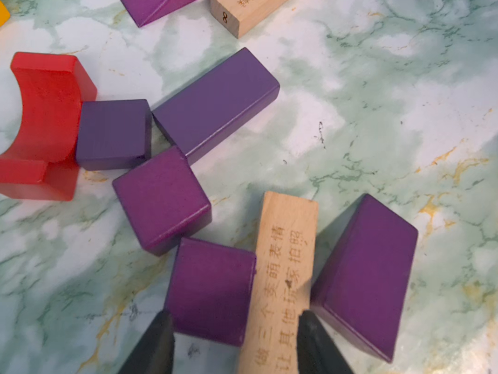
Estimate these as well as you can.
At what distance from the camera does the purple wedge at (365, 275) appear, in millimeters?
127

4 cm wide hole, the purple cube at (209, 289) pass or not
Yes

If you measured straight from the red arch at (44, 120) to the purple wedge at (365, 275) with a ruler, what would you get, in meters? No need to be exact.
0.16

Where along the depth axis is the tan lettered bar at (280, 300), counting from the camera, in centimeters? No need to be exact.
13

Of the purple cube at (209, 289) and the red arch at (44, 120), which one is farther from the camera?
red arch

